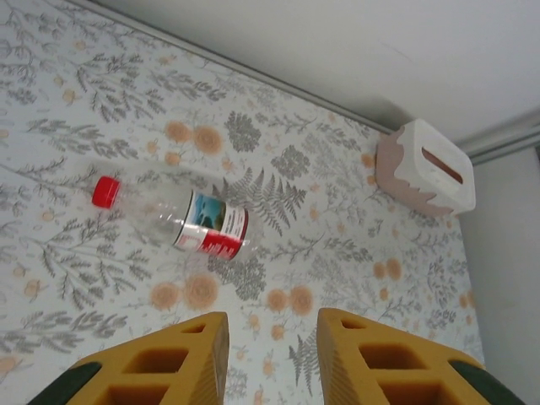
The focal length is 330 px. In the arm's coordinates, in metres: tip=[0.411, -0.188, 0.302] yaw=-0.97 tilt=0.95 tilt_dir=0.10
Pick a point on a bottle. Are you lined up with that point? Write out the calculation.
Bottle: at (188, 219)
Where the gripper would land if it went straight down: (108, 326)
Error right in the image ≈ 0.051 m
Error up in the image ≈ 0.099 m
Image right, in the arm's axes = (cos(yaw), sin(yaw)) = (cos(-0.97), sin(-0.97)) = (0.565, -0.825)
Image up, in the arm's axes = (-sin(yaw), cos(yaw)) = (0.825, 0.565)
Move = error right * image right + error up * image up = 0.051 * (0.565, -0.825) + 0.099 * (0.825, 0.565) = (0.110, 0.014) m
Target = tip + move = (0.411, -0.188) + (0.110, 0.014) = (0.521, -0.174) m
Distance to move = sqrt(0.110^2 + 0.014^2) = 0.111 m
Lined up (within 0.02 m)? 0.111 >= 0.02, so no
